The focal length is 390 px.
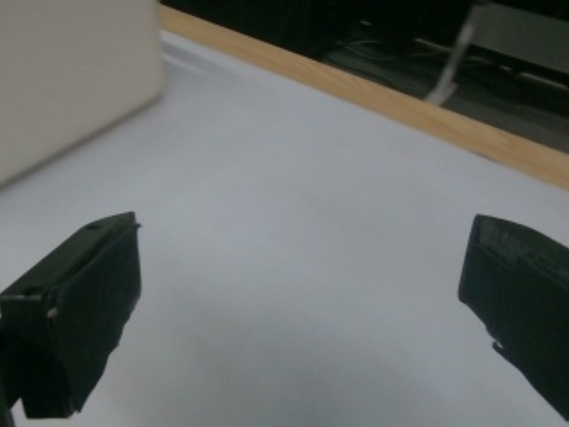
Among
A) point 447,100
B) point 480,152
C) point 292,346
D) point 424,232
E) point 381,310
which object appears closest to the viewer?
point 292,346

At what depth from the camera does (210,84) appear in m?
0.402

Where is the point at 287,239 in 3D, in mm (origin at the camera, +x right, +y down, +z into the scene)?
(1, 18, 276)

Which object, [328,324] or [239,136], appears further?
[239,136]

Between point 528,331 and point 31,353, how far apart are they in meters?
0.088

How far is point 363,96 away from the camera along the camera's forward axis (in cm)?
45.8

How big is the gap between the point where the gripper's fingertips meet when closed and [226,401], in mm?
128

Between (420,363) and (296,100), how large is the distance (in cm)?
27.5

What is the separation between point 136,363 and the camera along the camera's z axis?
8.02 inches

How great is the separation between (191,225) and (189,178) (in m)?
0.049

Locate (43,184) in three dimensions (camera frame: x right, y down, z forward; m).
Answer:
(-0.184, -0.022, 0.282)

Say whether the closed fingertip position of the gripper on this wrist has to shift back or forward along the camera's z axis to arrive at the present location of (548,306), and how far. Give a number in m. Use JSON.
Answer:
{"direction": "back", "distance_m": 0.043}

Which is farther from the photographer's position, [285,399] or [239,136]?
[239,136]

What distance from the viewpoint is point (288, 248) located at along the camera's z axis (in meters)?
0.270

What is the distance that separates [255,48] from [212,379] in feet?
1.434

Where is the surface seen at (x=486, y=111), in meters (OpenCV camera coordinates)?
(0.822, -0.419, 1.626)

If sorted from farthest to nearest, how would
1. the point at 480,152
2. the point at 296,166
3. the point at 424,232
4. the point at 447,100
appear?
the point at 447,100 > the point at 480,152 > the point at 296,166 > the point at 424,232

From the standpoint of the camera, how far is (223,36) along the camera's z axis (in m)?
0.528

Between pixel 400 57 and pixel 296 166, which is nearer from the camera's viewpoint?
pixel 296 166

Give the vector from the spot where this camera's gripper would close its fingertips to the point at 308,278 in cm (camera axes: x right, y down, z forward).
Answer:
(1.4, 3.6, 14.3)

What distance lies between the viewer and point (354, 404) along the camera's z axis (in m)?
0.205

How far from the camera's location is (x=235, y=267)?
10.01 inches

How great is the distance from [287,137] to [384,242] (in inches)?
5.31

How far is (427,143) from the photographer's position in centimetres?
37.2

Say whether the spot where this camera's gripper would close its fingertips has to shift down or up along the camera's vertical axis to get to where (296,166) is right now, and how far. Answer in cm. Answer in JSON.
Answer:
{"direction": "up", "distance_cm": 4.6}

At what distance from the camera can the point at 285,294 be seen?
0.244 m

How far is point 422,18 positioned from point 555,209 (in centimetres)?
140.0
